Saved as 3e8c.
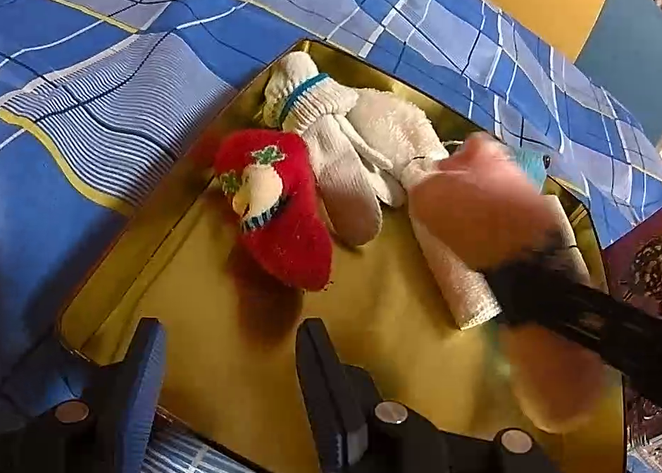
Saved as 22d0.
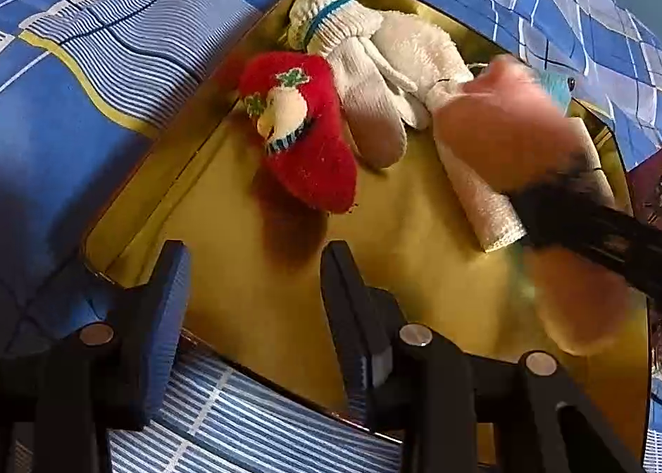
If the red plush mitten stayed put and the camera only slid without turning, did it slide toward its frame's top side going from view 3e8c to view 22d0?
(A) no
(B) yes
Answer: A
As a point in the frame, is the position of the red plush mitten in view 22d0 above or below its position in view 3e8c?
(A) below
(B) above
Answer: B
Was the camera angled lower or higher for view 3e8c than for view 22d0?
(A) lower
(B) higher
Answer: B
